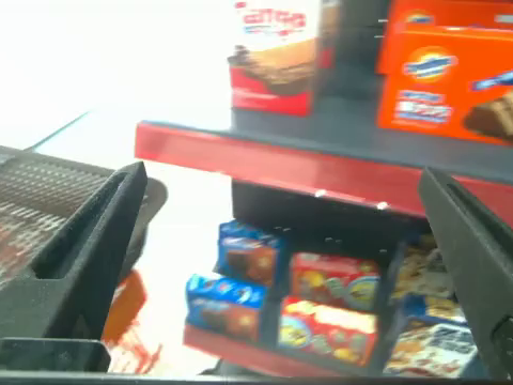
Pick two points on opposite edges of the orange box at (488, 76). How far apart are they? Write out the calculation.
True size ~ 10.4 cm
Edge pixels: (484, 141), (492, 30)
Size in the image = sqrt((492 - 484)**2 + (141 - 30)**2) = 111 px
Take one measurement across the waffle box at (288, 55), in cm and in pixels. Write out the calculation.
True size ~ 8.9 cm
Edge pixels: (233, 52), (319, 58)
Size in the image = sqrt((319 - 233)**2 + (58 - 52)**2) = 86 px
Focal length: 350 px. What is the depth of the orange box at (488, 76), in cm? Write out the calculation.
Depth = focal length * true size / size in the image = 350 * 10.4 / 111 = 32.8 cm
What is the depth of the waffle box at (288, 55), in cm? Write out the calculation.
Depth = focal length * true size / size in the image = 350 * 8.9 / 86 = 36.2 cm
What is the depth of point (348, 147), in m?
0.339
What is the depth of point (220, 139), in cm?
36.1
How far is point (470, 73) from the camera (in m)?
0.318
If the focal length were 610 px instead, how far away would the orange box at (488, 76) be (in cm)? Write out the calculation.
Depth = focal length * true size / size in the image = 610 * 10.4 / 111 = 57.2 cm
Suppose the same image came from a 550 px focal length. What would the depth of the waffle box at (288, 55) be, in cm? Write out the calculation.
Depth = focal length * true size / size in the image = 550 * 8.9 / 86 = 56.9 cm
